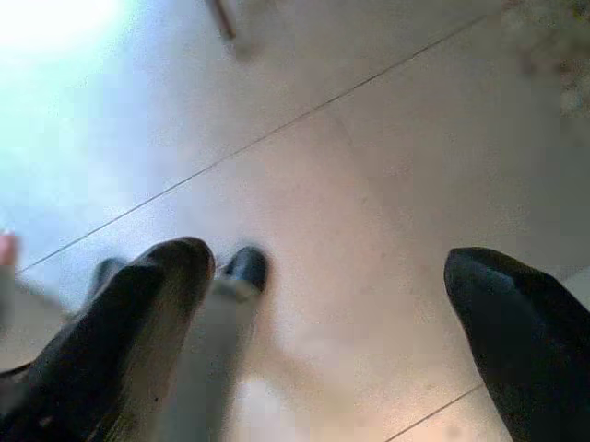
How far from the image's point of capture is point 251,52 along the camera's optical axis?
0.63m

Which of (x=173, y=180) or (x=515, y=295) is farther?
(x=173, y=180)

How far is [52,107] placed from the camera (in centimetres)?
61.4

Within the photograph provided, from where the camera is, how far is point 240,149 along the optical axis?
63.4 cm

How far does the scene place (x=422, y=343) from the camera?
2.142 feet

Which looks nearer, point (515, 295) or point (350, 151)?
point (515, 295)

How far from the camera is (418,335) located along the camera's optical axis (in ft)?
2.14

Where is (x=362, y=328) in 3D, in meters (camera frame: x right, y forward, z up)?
(0.117, 0.646, -0.191)

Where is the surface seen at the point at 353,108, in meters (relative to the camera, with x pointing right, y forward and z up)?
(0.101, 0.645, 0.192)

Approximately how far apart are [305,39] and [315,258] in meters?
0.37

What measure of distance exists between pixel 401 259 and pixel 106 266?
506 mm

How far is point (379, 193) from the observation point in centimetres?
64.7

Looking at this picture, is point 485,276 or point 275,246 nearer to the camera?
point 485,276

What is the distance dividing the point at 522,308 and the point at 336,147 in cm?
59.3

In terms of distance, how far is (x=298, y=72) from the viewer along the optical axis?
630 mm

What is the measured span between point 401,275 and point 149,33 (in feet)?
1.95

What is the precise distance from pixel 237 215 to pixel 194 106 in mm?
195

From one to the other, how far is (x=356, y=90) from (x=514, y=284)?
0.62m

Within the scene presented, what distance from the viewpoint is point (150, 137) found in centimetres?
61.9

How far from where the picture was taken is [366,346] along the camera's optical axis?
64.7 centimetres

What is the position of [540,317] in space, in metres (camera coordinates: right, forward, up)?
(0.043, 0.064, -0.017)
